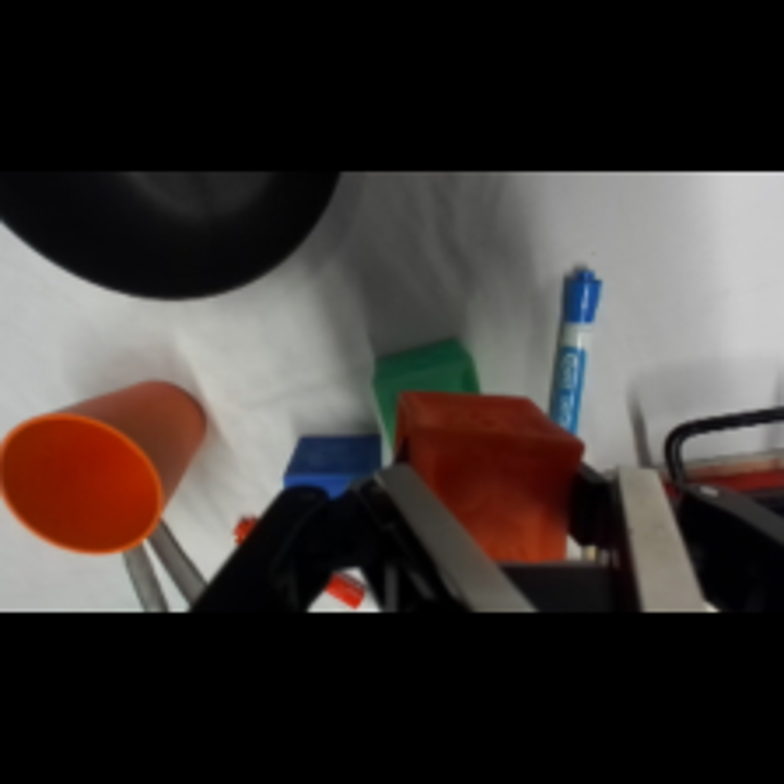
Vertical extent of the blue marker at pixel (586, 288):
1.6 centimeters.
